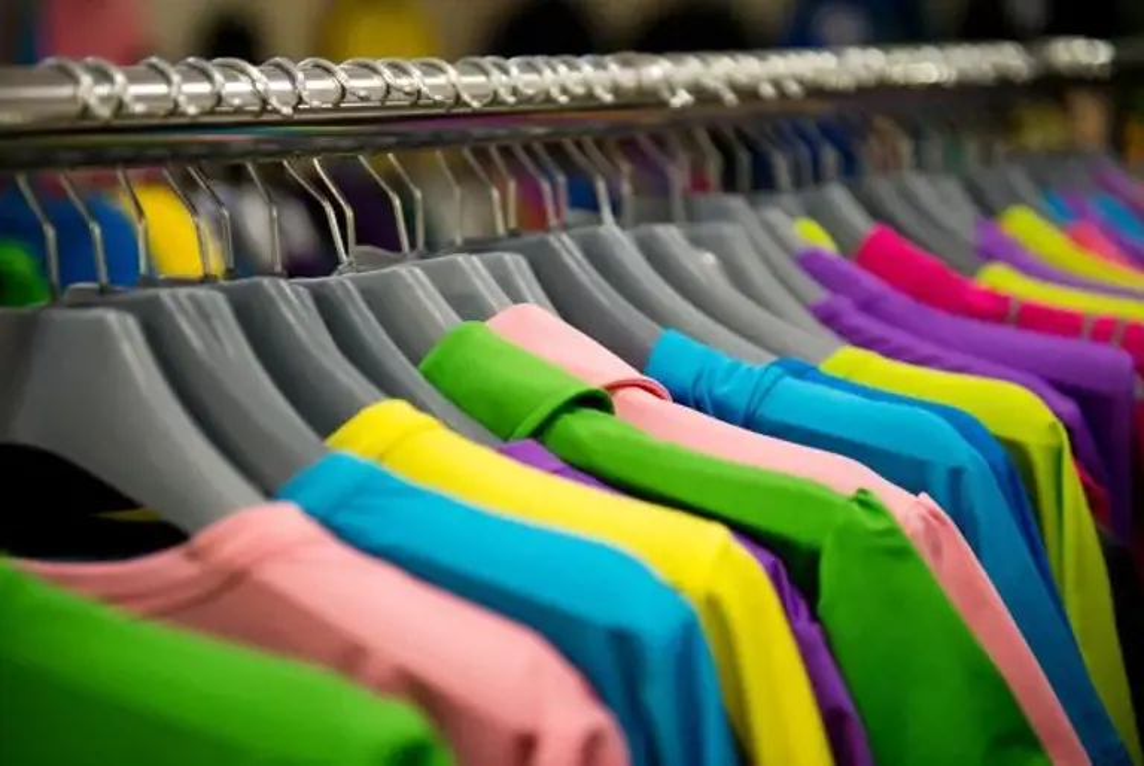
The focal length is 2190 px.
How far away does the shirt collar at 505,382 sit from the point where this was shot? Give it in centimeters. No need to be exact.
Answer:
Its depth is about 141 cm.
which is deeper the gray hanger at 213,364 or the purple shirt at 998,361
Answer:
The purple shirt, by depth.
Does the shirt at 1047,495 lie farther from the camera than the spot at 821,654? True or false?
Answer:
true
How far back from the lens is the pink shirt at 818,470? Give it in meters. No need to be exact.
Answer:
Somewhere near 1.39 m.
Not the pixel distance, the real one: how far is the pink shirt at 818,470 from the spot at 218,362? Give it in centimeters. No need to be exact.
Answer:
Approximately 38 cm.
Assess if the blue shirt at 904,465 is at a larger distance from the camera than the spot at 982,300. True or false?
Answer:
false
